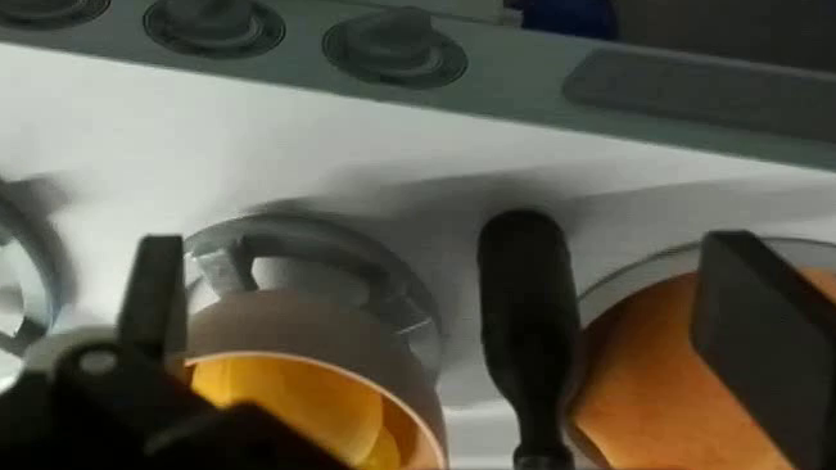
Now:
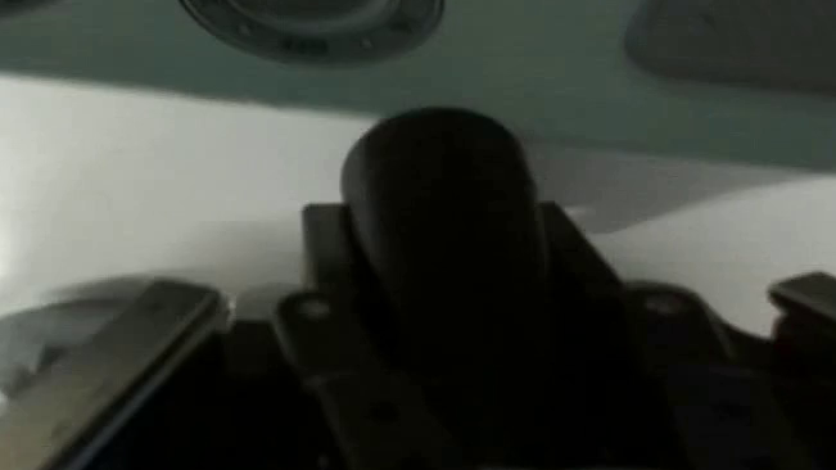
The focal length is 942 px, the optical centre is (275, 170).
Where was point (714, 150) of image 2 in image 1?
[598, 134]
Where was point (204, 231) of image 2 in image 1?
[334, 174]
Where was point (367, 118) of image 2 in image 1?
[422, 110]
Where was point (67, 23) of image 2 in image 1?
[271, 62]
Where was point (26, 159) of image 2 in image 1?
[246, 128]
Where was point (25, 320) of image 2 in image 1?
[232, 224]
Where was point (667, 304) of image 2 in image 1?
on the gripper
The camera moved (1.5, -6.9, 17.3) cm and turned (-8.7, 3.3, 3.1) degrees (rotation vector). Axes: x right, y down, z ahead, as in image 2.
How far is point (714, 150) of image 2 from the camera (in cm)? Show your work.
Match in image 1: (598, 134)
Lens distortion: small
With the camera's turn undone = (598, 134) rotated by (8.7, -3.3, -3.1) degrees = (538, -25)
Disparity in x = 538 − 714 = -176 px
Pixels from centre = 538 − 275 = 263 px
Depth = (focal length × move right − pixels from centre × move ahead) ÷ disparity = (942 × 1.5 − 263 × 17.3) ÷ (-176) = (1413 − 4549.9) ÷ (-176) = -3136.9 ÷ (-176) = 17.8 cm
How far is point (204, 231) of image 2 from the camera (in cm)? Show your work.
Match in image 1: (334, 174)
Lens distortion: small
With the camera's turn undone = (334, 174) rotated by (8.7, -3.3, -3.1) degrees = (276, 28)
Disparity in y = 28 − 231 = -203 px
Pixels from centre = 28 − 170 = -142 px
Depth = (focal length × move down − pixels from centre × move ahead) ÷ disparity = (942 × (-6.9) − (-142) × 17.3) ÷ (-203) = (-6499.8 − (-2456.6)) ÷ (-203) = -4043.2 ÷ (-203) = 19.9 cm
